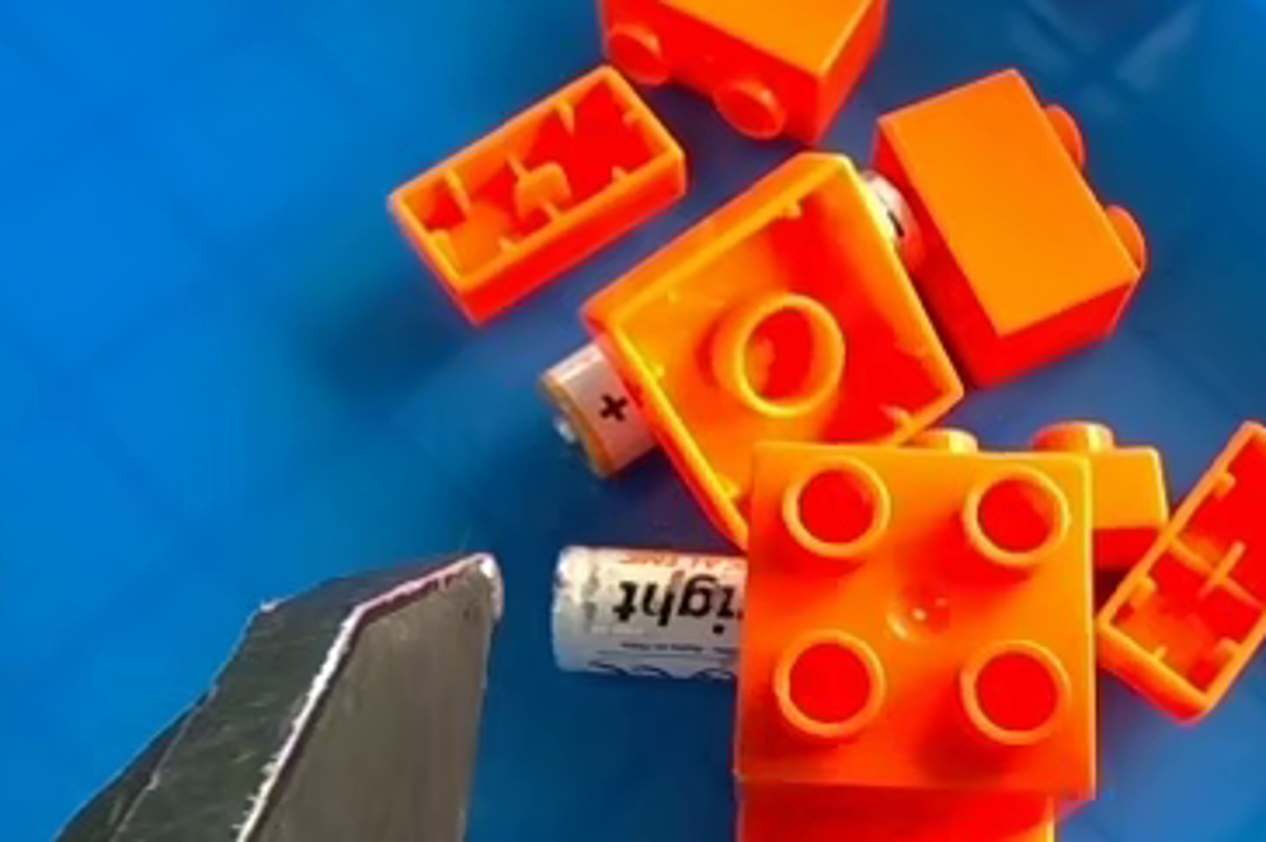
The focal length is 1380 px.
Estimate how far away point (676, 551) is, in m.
0.170
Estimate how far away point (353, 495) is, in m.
0.172
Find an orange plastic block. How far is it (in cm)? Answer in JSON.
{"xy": [735, 1], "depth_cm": 17.0}
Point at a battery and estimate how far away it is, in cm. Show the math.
Pixel: (634, 610)
Edges: (643, 676), (650, 551)
Span in pixels = √((650 - 643)² + (676 - 551)²) = 125 px
True span ≈ 1.4 cm
Distance from the camera = focal length · true span / span in pixels = 1380 · 1.4 / 125 = 15.5 cm
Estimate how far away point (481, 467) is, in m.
0.174
